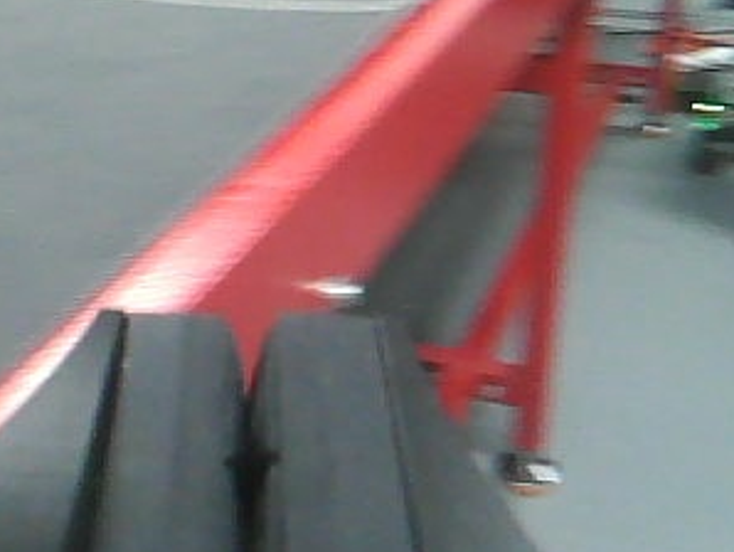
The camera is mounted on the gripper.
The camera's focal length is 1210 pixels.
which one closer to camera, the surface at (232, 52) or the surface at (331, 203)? the surface at (331, 203)
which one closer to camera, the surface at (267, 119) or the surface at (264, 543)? the surface at (264, 543)
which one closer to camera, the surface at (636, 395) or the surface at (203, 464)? the surface at (203, 464)
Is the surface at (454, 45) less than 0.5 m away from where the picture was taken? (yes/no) no
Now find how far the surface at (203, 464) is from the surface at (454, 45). 0.665 m
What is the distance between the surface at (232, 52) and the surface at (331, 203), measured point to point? 0.174 m
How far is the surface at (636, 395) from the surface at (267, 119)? 1.483 m
